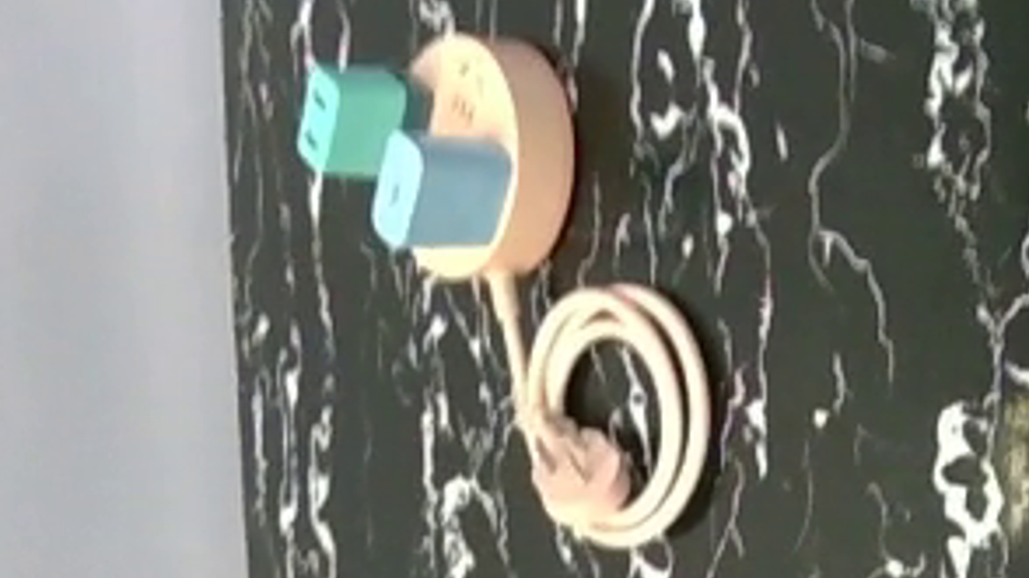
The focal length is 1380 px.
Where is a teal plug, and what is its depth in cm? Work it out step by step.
Pixel: (355, 103)
Edges: (343, 177), (365, 67)
Apparent size = √((365 − 343)² + (177 − 67)²) = 112 px
Real size ≈ 4.6 cm
Depth = focal length × real size / apparent size = 1380 × 4.6 / 112 = 56.7 cm
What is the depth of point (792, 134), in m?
0.468
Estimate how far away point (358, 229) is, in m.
0.696
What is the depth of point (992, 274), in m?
0.412
